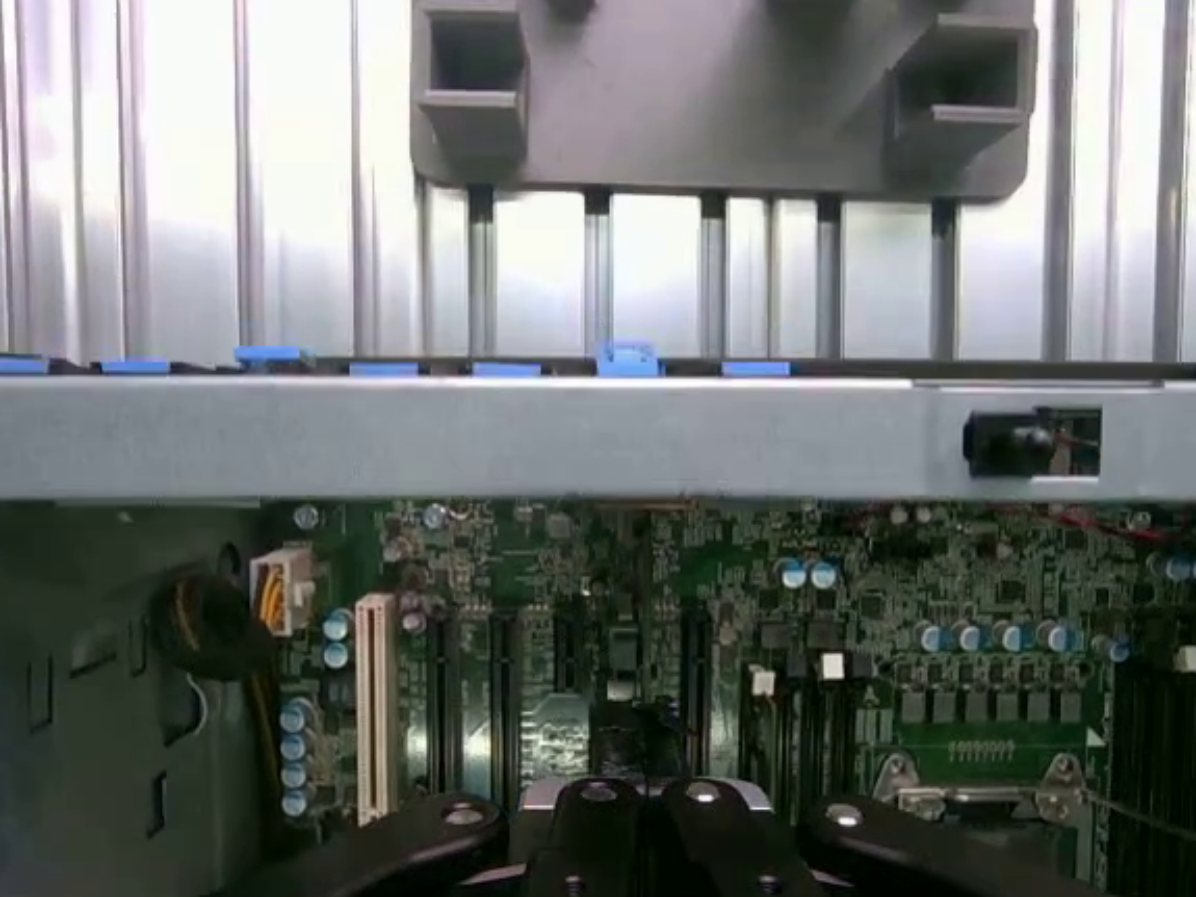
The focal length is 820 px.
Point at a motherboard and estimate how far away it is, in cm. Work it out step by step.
Position in the image: (920, 658)
Opposite edges: (284, 671), (1112, 696)
Span in the image = sqrt((1112 - 284)^2 + (696 - 671)^2) = 828 px
Actual span ≈ 27.1 cm
Distance from the camera = focal length * actual span / span in the image = 820 * 27.1 / 828 = 26.8 cm
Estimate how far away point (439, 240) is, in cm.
27.8
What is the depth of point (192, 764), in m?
0.225
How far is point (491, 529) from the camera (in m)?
0.264
